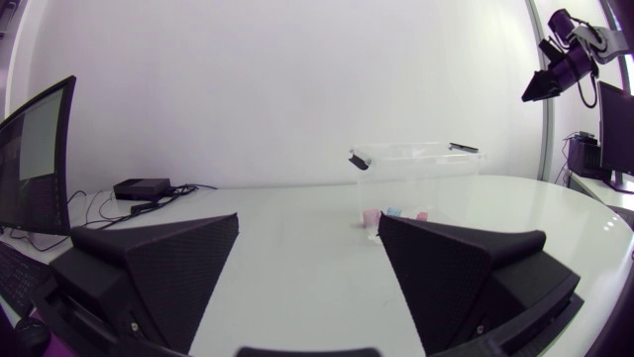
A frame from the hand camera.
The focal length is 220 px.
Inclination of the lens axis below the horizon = 16 deg
